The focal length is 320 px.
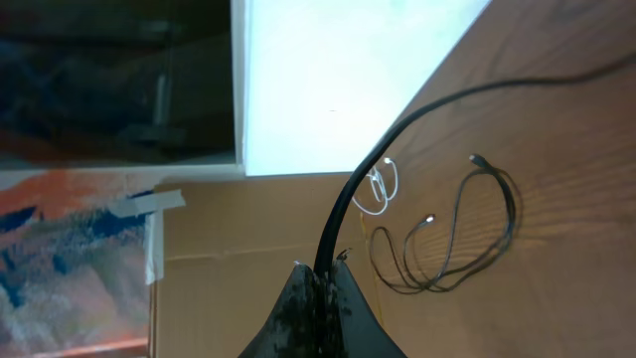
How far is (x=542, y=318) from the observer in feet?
1.379

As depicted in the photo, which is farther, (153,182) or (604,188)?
(153,182)

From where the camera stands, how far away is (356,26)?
19.67 inches

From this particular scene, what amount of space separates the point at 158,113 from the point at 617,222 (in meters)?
1.005

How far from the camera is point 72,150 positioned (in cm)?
89.7

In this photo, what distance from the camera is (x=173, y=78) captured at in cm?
88.6

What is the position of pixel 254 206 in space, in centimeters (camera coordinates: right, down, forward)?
(-17.9, 8.6, 96.5)

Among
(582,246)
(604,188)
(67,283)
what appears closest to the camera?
(604,188)

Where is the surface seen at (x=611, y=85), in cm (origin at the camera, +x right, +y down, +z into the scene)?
(30.8, -9.6, 33.1)

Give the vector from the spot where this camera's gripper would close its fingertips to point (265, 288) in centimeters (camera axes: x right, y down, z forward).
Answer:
(-13.5, 27.1, 79.1)

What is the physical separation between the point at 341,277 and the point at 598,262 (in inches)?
16.22

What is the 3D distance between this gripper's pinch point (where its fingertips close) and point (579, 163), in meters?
0.410

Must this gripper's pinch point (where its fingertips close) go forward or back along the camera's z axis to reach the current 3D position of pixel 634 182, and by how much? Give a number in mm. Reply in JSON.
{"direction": "forward", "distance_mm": 221}

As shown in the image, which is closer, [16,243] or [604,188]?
[604,188]

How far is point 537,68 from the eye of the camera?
0.411 m

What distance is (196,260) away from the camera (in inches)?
34.44

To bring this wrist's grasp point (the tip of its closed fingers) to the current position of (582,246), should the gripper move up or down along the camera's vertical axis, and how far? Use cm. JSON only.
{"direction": "down", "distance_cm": 4.4}

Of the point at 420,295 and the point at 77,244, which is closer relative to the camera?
the point at 420,295

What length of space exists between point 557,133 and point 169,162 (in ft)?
3.033

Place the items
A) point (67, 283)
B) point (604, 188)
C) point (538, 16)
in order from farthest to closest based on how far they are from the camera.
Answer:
point (67, 283) > point (538, 16) > point (604, 188)

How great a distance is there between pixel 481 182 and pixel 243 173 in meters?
0.672

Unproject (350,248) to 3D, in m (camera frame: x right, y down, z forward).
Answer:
(0.107, 0.214, 0.977)

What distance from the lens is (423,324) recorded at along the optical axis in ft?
2.289

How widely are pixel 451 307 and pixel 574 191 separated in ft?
1.068

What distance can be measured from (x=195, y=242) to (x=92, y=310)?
278mm

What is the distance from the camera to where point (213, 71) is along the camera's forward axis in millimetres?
817

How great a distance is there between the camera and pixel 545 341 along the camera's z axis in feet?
1.368
